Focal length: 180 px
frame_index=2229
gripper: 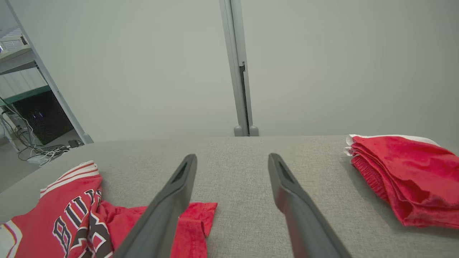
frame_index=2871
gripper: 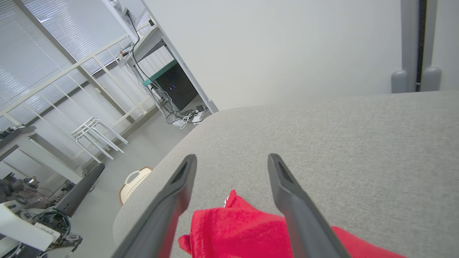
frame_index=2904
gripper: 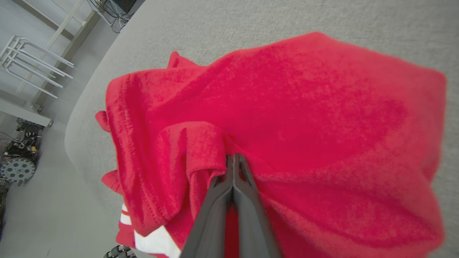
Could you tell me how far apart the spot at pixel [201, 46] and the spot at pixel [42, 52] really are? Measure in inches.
100.3 in
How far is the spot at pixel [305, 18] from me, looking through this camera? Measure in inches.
6.0 in
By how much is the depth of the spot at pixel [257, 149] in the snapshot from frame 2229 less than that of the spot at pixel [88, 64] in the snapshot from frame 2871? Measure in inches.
73.9 in
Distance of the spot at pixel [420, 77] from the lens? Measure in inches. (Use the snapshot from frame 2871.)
18.9 in
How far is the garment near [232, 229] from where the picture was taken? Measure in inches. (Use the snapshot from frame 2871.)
7.8 in
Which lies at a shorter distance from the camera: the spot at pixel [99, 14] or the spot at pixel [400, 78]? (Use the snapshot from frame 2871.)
the spot at pixel [400, 78]
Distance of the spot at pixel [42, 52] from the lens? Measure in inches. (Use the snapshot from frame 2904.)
68.5 in
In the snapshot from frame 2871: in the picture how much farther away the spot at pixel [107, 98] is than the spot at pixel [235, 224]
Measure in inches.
88.5 in
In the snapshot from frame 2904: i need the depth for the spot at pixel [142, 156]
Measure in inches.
4.9 in
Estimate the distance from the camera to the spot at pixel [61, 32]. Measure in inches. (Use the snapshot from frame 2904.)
73.1 in
